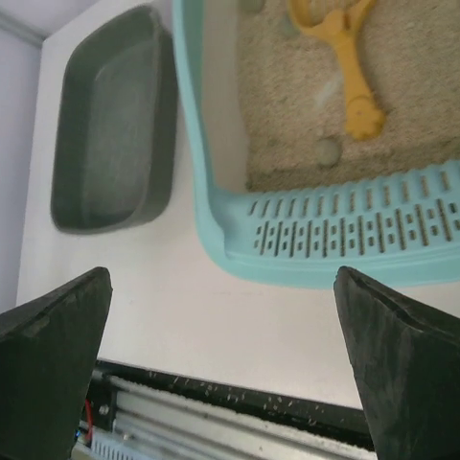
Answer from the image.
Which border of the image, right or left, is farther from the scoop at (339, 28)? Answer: Left.
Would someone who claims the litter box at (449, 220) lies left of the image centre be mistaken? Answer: Yes.
